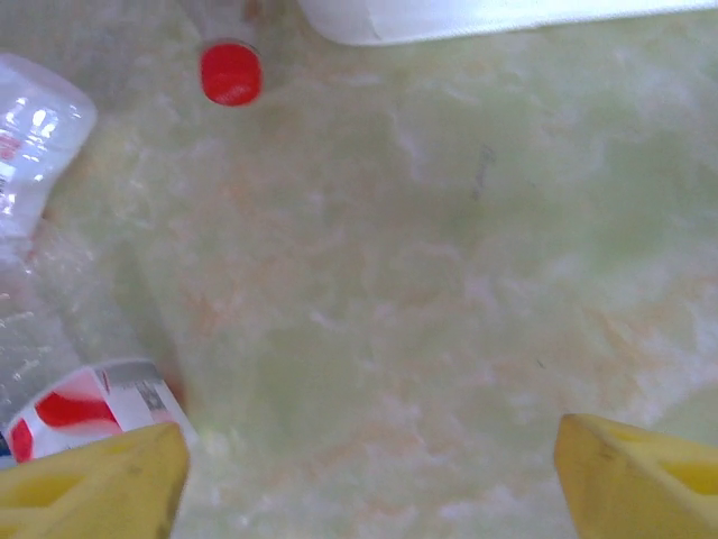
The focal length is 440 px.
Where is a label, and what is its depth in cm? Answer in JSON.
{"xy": [108, 399], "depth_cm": 19.3}
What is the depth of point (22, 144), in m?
0.230
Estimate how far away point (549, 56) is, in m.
0.210
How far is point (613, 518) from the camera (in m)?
0.073
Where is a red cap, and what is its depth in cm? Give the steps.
Position in the image: (230, 67)
Endpoints: (201, 74), (261, 74)
Apparent size = 261 - 201 = 60 px
True size ~ 2.9 cm
Depth = focal length * true size / apparent size = 440 * 2.9 / 60 = 21.3 cm
